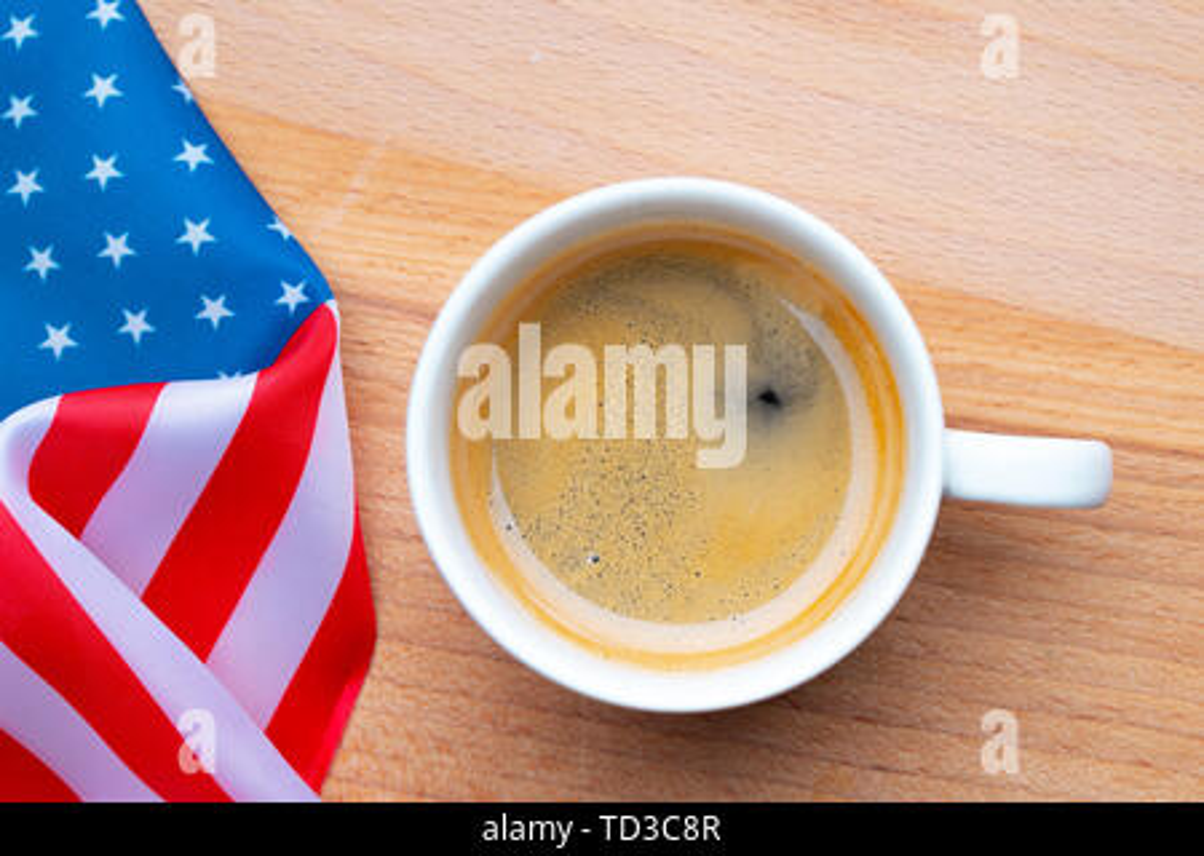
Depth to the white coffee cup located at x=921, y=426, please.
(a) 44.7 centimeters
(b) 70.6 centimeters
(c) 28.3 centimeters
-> c
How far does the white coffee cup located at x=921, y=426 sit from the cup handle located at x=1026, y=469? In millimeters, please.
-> 18 millimeters
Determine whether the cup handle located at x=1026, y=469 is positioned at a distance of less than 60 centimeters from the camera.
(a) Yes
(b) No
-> a
